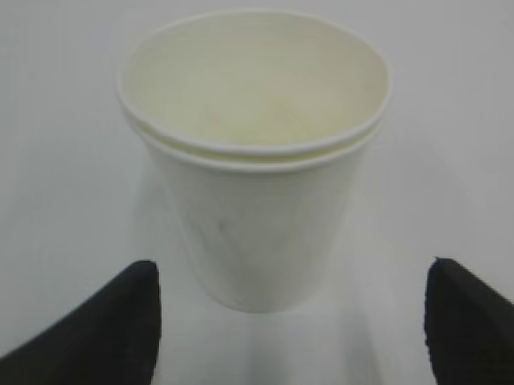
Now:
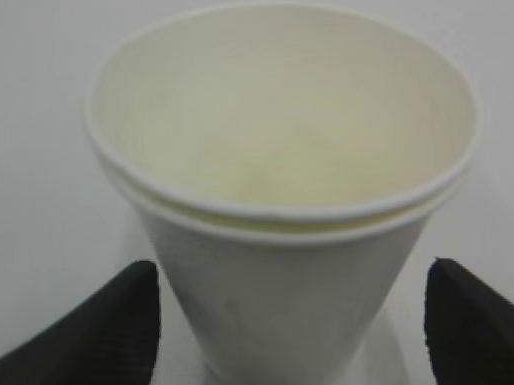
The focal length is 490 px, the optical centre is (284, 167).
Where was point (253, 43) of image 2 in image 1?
[238, 38]
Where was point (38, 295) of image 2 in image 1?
[70, 242]
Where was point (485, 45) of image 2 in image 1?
[448, 37]
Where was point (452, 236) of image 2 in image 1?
[406, 195]
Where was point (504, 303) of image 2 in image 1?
on the gripper
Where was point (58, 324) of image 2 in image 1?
on the gripper
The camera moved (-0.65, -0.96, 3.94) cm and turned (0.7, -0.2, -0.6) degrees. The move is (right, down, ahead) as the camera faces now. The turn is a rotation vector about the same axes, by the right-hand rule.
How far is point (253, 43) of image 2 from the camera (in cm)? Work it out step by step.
Match in image 1: (238, 38)
Lens distortion: small
With the camera's turn undone = (238, 38) rotated by (-0.7, 0.2, 0.6) degrees = (241, 44)
Parallax in x = 241 - 253 = -12 px
Pixels from centre = 241 - 284 = -43 px
Depth = (focal length × move right - pixels from centre × move ahead) / parallax = (490 × (-0.65) - (-43) × 3.94) / (-12) = (-318.5 - (-169.42)) / (-12) = -149.08 / (-12) = 12.4 cm
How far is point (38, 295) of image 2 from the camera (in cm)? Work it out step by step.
Match in image 1: (70, 242)
Lens distortion: small
With the camera's turn undone = (70, 242) rotated by (-0.7, 0.2, 0.6) degrees = (71, 246)
Parallax in y = 246 - 295 = -49 px
Pixels from centre = 246 - 167 = 79 px
Depth = (focal length × move down - pixels from centre × move ahead) / parallax = (490 × (-0.96) - 79 × 3.94) / (-49) = (-470.4 - 311.26) / (-49) = -781.66 / (-49) = 16.0 cm
